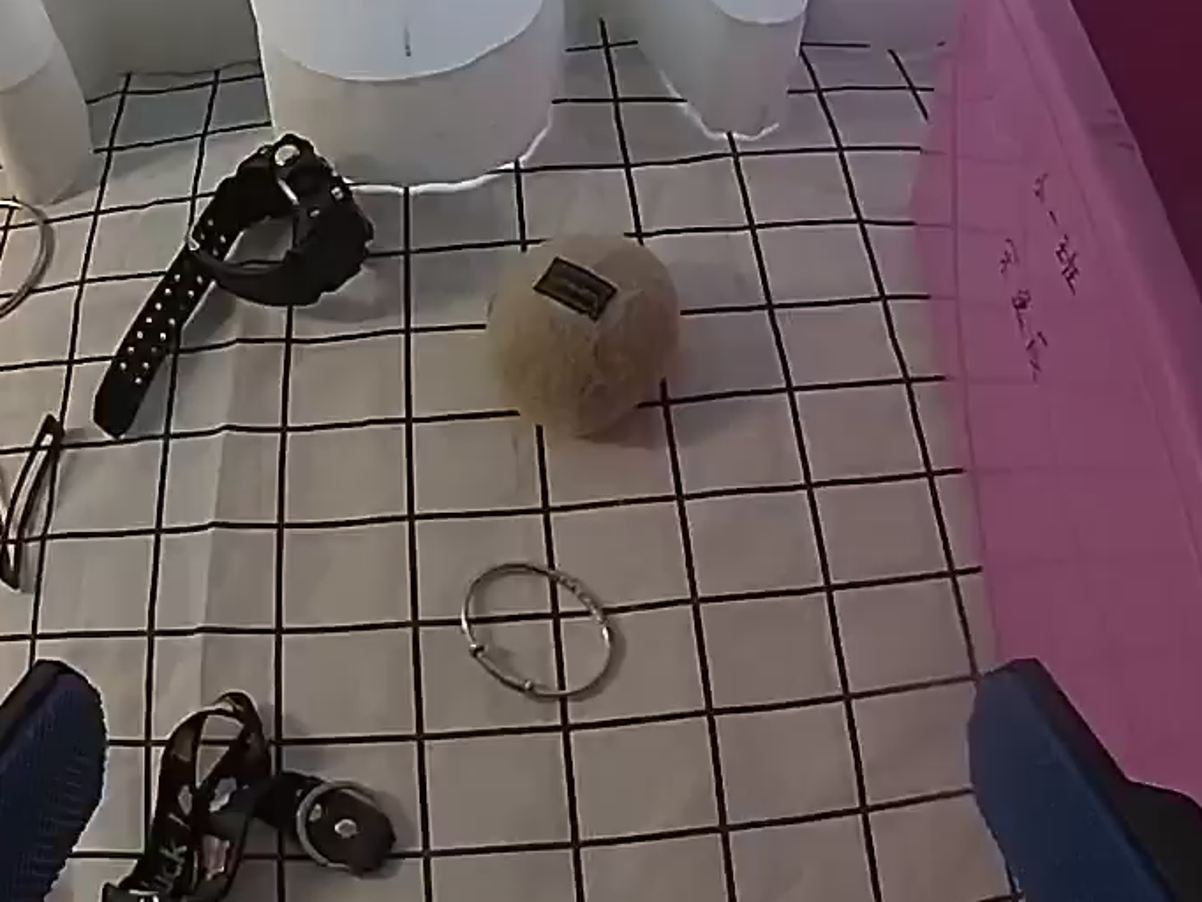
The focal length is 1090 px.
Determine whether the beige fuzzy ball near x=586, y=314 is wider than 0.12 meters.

No

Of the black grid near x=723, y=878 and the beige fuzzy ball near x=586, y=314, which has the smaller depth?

black grid

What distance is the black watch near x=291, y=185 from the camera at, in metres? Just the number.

0.397

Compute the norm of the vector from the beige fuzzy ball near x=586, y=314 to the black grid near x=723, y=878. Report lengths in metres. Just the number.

0.194

